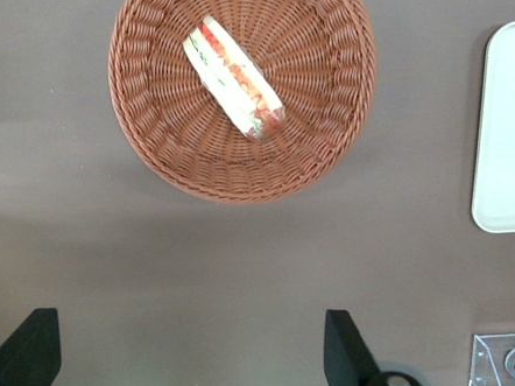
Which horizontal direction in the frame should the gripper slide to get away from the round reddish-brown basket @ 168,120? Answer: right
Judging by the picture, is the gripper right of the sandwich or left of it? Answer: left
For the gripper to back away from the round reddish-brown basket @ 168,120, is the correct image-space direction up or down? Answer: down
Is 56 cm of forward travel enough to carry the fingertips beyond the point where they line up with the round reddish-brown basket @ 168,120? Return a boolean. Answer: True
